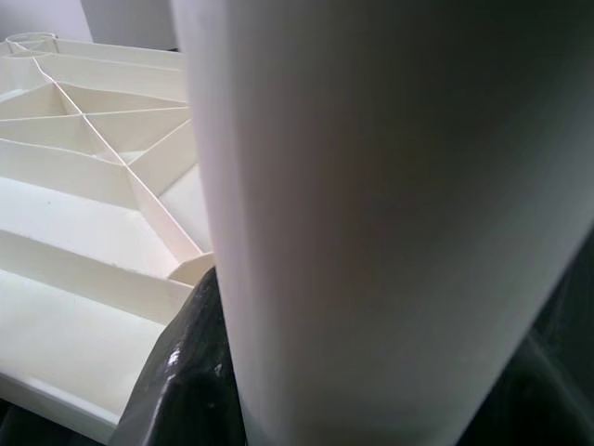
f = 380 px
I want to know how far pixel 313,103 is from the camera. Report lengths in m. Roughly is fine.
0.04

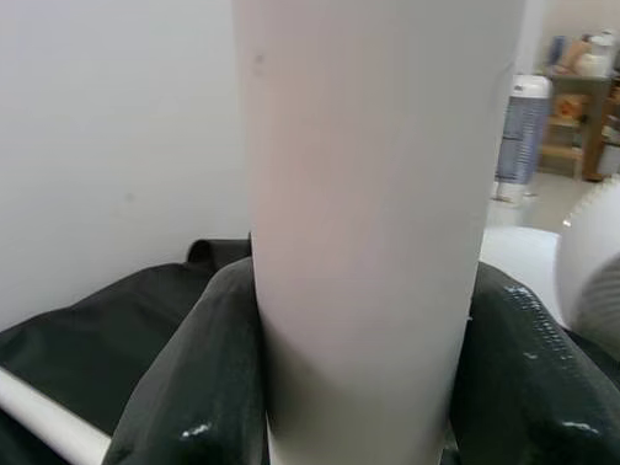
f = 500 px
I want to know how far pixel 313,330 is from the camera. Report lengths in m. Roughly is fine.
0.07

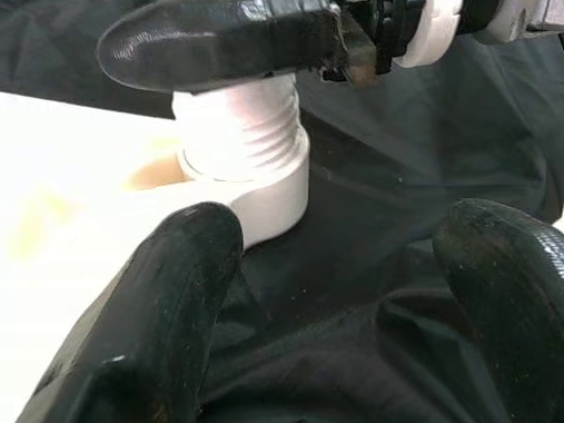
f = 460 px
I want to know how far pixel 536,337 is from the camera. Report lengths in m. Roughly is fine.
0.06

